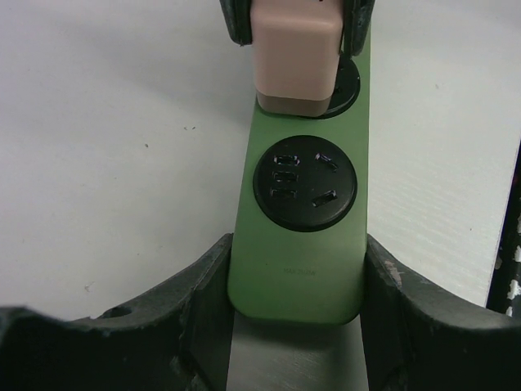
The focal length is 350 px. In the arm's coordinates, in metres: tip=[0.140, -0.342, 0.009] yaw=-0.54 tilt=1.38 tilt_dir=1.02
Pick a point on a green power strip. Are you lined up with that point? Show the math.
Green power strip: pixel (297, 269)
Going straight down, the gripper lands at: (299, 241)
Offset right in the image ~ -0.002 m
Offset up in the image ~ -0.020 m
Image right, in the arm's axes = (cos(yaw), sin(yaw)) = (cos(-0.54), sin(-0.54)) = (0.858, -0.514)
Image up, in the arm's axes = (-sin(yaw), cos(yaw)) = (0.514, 0.858)
Move = offset right * image right + offset up * image up = -0.002 * (0.858, -0.514) + (-0.020) * (0.514, 0.858) = (-0.012, -0.016) m
Goal = tip + move = (0.140, -0.342) + (-0.012, -0.016) = (0.128, -0.358) m
Distance to move = sqrt((-0.012)**2 + (-0.016)**2) = 0.02000 m
Lined up (within 0.02 m)? 0.02000 >= 0.02, so no
